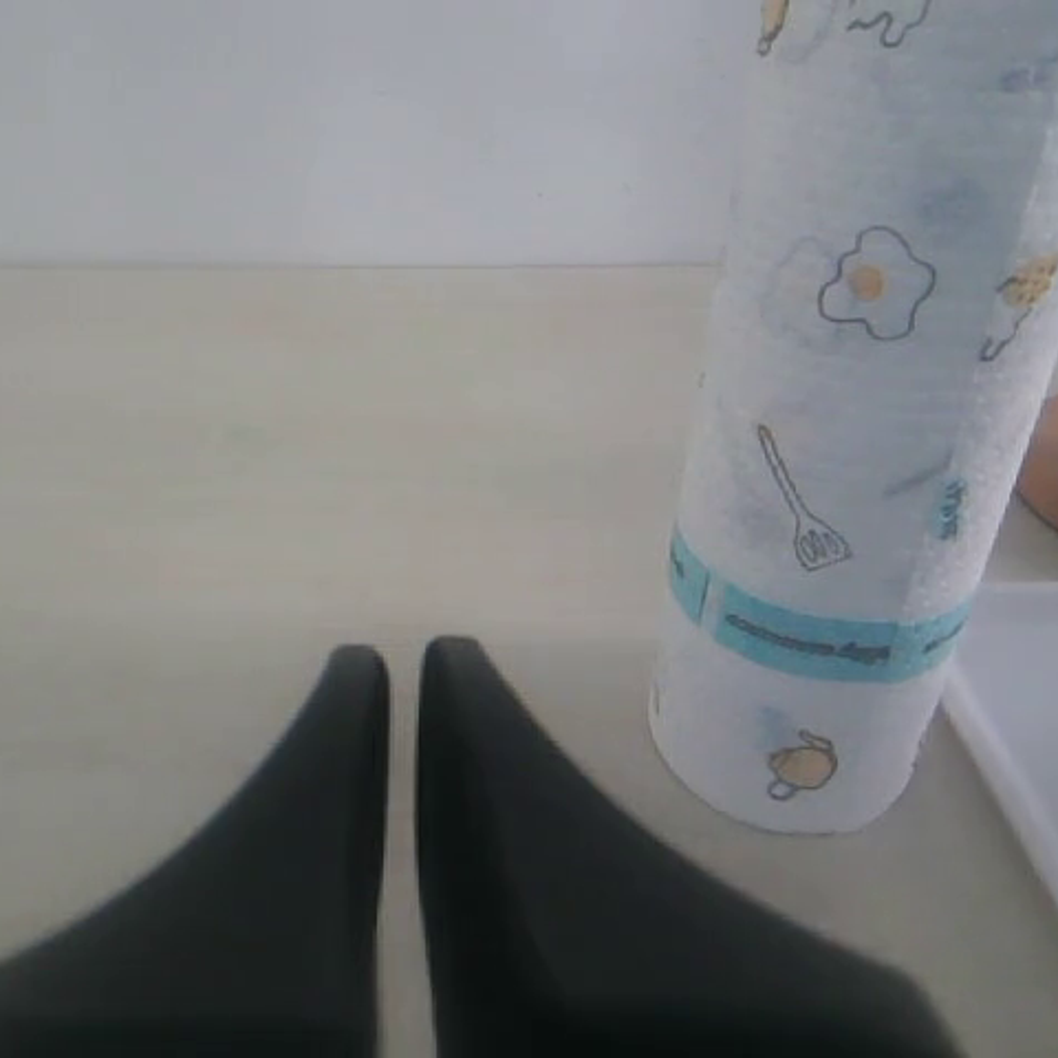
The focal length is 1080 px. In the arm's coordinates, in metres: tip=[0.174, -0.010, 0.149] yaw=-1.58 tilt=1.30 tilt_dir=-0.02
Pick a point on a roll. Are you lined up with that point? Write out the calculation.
Roll: at (860, 441)
Where the gripper would land, going straight down: below the picture
Gap right in the picture ≈ 0.105 m
Gap up in the picture ≈ 0.131 m
Picture right, in the arm's axes = (cos(yaw), sin(yaw)) = (cos(-1.58), sin(-1.58)) = (-0.009, -1.000)
Picture up, in the arm's axes = (-sin(yaw), cos(yaw)) = (1.000, -0.009)
Move = gap right × picture right + gap up × picture up = 0.105 × (-0.009, -1.000) + 0.131 × (1.000, -0.009) = (0.130, -0.106) m
Target = tip + move = (0.174, -0.010) + (0.130, -0.106) = (0.304, -0.116) m
Distance to move = √(0.130² + (-0.106)²) = 0.168 m
Lined up (within 0.02 m)? 0.168 ≥ 0.02, so no
